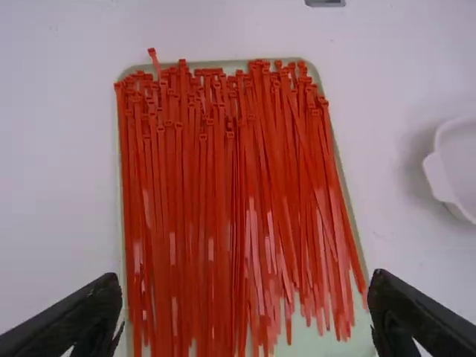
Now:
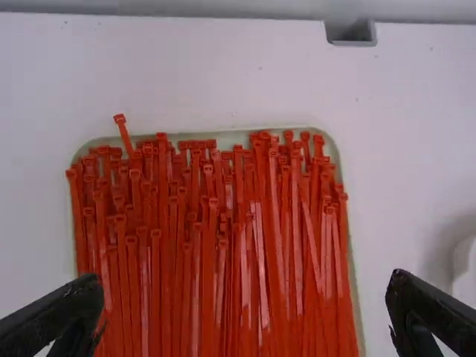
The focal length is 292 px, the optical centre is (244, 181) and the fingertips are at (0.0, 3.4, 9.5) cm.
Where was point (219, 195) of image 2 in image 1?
[226, 104]
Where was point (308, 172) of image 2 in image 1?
[295, 88]
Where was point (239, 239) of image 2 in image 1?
[242, 132]
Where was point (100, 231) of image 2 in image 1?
[137, 124]
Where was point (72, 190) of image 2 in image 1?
[118, 96]
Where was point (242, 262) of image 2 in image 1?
[246, 148]
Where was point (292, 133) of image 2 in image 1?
[281, 62]
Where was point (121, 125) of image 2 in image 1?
[153, 55]
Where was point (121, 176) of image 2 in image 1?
[153, 91]
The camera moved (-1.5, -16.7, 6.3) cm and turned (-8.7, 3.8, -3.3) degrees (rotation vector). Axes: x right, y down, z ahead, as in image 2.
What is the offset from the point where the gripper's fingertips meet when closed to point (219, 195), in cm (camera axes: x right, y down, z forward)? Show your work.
Same point in image 1: (226, 104)
Lens distortion: small
Without the rotation = (226, 104) rotated by (8.7, -3.8, 3.3) degrees = (211, 52)
Shift in y = 52 - 195 = -143 px
Pixels from centre = 52 - 181 = -129 px
Depth = (focal length × move down - pixels from centre × move ahead) / shift = (292 × (-16.7) - (-129) × 6.3) / (-143) = (-4876.4 - (-812.7)) / (-143) = -4063.7 / (-143) = 28.4 cm
Right of the camera = (x - centre x) × depth / focal length = (219 - 244) × 28.4 / 292 = -2.4 cm
Down from the camera = (y - centre y) × depth / focal length = (195 - 181) × 28.4 / 292 = 1.4 cm
From the fingertips = (right, down, depth) - fingertips = (-2.4, 1.4, 28.4) - (0.0, 3.4, 9.5) = (-2.4, -2.0, 18.9) cm
Would closing now pinch that exact spot? no
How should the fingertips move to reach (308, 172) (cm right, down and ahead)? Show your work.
Same point in image 1: (295, 88)
Lens distortion: small
Without the rotation = (295, 88) rotated by (8.7, -3.8, 3.3) degrees = (285, 40)
Shift in y = 40 - 172 = -132 px
Pixels from centre = 40 - 181 = -141 px
Depth = (focal length × move down - pixels from centre × move ahead) / shift = (292 × (-16.7) - (-141) × 6.3) / (-132) = (-4876.4 - (-888.3)) / (-132) = -3988.1 / (-132) = 30.2 cm
Right of the camera = (x - centre x) × depth / focal length = (308 - 244) × 30.2 / 292 = 6.6 cm
Down from the camera = (y - centre y) × depth / focal length = (172 - 181) × 30.2 / 292 = -0.9 cm
From the fingertips = (right, down, depth) - fingertips = (6.6, -0.9, 30.2) - (0.0, 3.4, 9.5) = (6.6, -4.3, 20.7) cm
Would closing now pinch that exact spot? no
